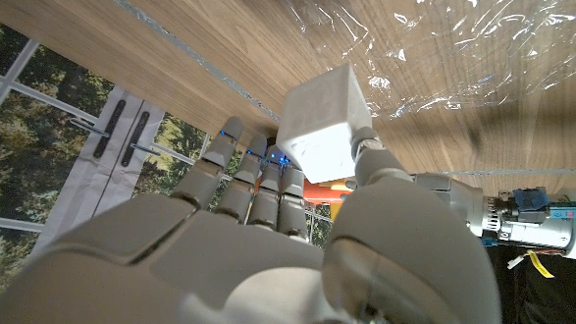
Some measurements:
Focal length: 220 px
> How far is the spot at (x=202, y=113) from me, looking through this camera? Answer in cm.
~50.2 cm
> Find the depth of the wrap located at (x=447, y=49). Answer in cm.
~22.5 cm
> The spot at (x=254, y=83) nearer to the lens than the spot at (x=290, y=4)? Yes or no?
no
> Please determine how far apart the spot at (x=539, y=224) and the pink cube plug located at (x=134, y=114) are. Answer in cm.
I can't spot any pink cube plug.
